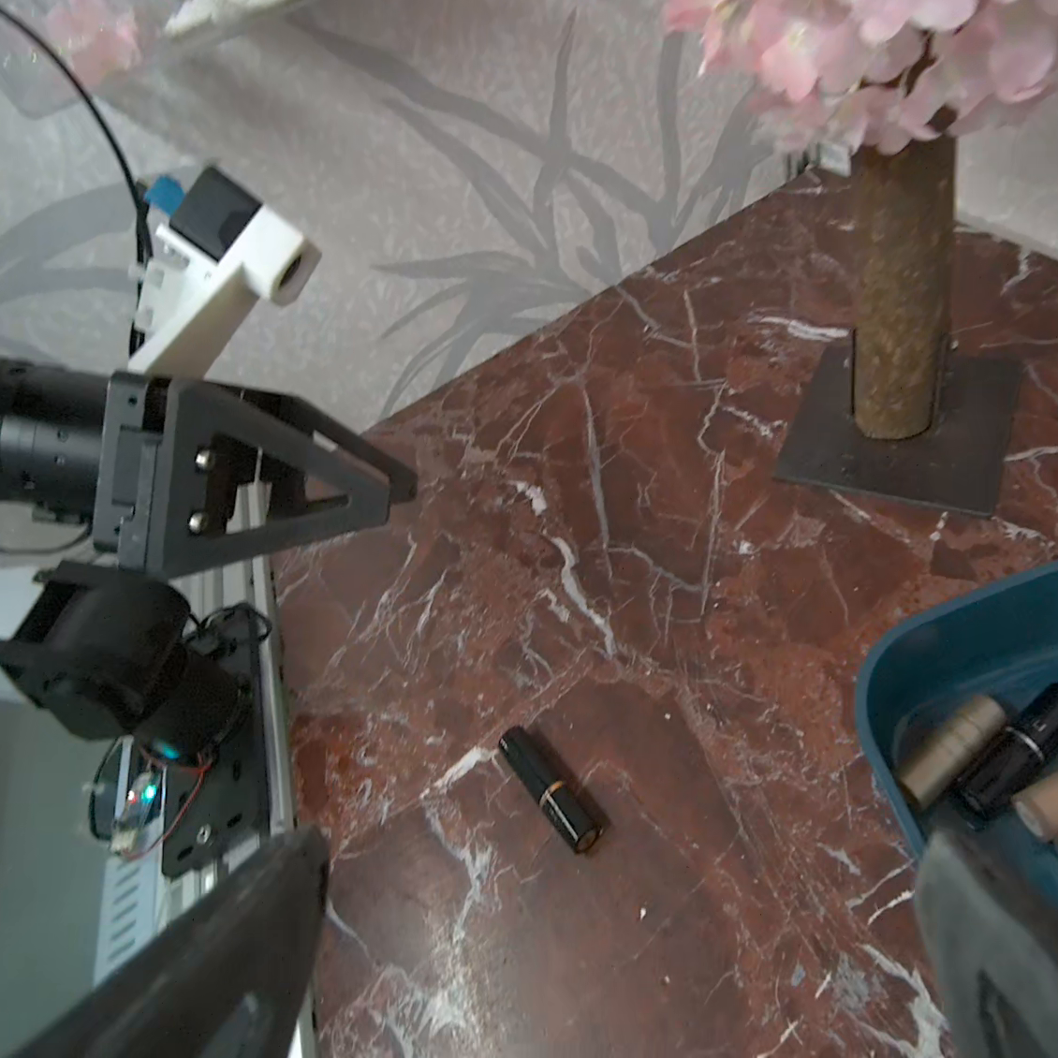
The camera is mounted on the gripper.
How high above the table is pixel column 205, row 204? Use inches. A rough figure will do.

12

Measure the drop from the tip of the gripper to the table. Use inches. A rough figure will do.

10

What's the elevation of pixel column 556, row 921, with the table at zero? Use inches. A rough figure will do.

0

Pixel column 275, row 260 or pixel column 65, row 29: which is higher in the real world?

pixel column 65, row 29

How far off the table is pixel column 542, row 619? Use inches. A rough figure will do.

0

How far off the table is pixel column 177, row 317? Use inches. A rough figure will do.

11

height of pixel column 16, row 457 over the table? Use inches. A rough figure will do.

10

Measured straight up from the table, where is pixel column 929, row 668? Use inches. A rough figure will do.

1

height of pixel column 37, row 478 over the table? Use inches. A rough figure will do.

10

